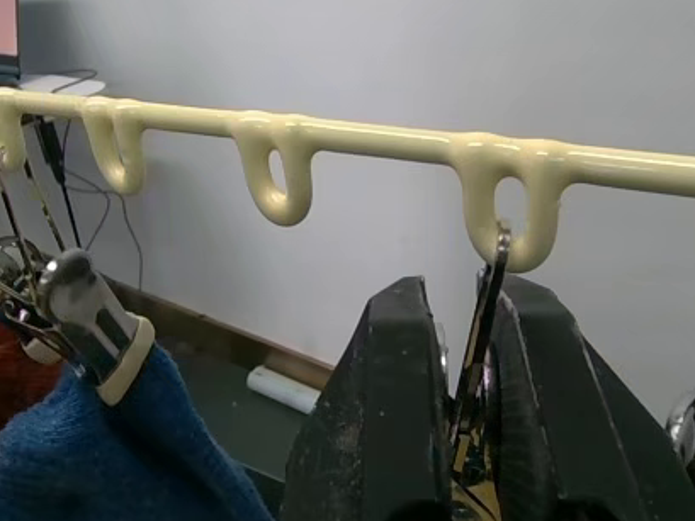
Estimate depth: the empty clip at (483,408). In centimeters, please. around 9.0 centimeters
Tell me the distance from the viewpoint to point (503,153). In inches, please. around 3.6 inches
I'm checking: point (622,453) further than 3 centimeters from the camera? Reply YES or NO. YES
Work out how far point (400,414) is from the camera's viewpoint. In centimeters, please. around 6.9 centimeters
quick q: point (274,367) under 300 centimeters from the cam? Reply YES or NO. YES
